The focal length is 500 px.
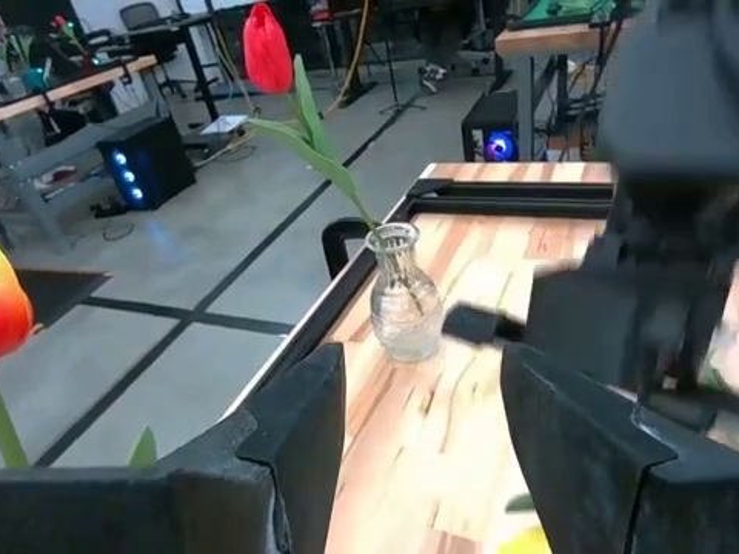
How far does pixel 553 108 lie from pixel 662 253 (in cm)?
280.0

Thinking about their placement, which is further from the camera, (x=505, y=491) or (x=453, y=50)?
(x=453, y=50)

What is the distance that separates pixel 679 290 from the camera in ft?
0.597

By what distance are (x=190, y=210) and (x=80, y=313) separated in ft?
3.516

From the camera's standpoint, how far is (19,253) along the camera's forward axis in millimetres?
3183

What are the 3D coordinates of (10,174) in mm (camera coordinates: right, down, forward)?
(-2041, -581, 2840)

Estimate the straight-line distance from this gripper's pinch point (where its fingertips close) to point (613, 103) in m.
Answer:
0.127

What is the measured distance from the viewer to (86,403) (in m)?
1.858

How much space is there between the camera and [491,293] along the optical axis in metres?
0.576

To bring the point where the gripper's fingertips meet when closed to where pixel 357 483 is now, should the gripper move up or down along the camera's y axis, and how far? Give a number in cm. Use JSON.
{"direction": "down", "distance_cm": 14.7}

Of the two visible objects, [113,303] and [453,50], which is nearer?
[113,303]

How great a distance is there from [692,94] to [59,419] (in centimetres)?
214.3

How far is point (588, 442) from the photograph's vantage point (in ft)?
0.228

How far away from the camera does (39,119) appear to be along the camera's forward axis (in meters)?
3.127

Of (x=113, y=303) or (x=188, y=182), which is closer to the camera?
(x=113, y=303)

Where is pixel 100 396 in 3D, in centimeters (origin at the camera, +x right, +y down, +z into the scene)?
(-101.1, 45.0, 187.6)

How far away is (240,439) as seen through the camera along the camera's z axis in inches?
2.57

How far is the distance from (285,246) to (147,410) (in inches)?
43.56

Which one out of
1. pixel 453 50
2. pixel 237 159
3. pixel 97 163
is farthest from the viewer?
pixel 453 50

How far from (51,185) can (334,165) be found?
11.582 ft

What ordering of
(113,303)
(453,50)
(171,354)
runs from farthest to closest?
(453,50)
(113,303)
(171,354)

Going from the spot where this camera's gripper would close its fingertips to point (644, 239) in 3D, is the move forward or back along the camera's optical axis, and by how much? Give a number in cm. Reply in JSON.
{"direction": "forward", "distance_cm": 8.2}

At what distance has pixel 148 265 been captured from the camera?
272.0 cm

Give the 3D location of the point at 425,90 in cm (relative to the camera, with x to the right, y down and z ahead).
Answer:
(51.1, -169.4, 451.4)

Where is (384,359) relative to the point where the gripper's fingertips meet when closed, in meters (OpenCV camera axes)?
(0.003, 0.065, 0.407)

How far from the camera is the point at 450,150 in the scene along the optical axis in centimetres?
324.1

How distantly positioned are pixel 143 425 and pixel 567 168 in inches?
62.32
